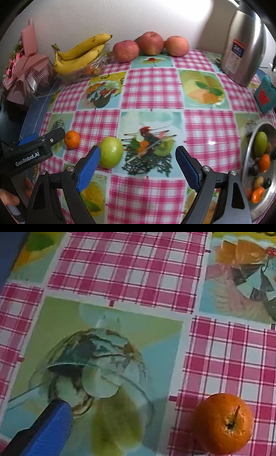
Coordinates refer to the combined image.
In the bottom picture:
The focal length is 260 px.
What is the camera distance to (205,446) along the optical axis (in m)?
0.138

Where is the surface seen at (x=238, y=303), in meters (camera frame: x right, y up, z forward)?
(0.075, 0.031, 0.186)

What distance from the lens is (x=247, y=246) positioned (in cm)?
20.6

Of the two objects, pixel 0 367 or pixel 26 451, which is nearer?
pixel 26 451

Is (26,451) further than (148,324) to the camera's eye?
No

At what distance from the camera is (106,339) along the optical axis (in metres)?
0.188

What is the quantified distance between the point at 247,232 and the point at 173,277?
0.296 feet

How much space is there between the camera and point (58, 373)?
0.600ft

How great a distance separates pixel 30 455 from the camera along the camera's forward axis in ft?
0.264

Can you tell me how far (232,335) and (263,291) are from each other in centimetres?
4.8

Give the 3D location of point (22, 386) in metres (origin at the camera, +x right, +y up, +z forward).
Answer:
(-0.087, -0.032, 0.181)

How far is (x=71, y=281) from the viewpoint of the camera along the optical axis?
0.209 metres

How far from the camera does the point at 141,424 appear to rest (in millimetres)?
165

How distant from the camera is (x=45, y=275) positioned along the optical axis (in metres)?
0.214

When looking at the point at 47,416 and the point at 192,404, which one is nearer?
the point at 47,416

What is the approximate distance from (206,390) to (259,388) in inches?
1.47

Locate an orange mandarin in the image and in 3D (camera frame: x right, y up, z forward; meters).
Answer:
(223, 423), at (0.045, -0.044, 0.133)

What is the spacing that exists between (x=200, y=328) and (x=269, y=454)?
0.101m
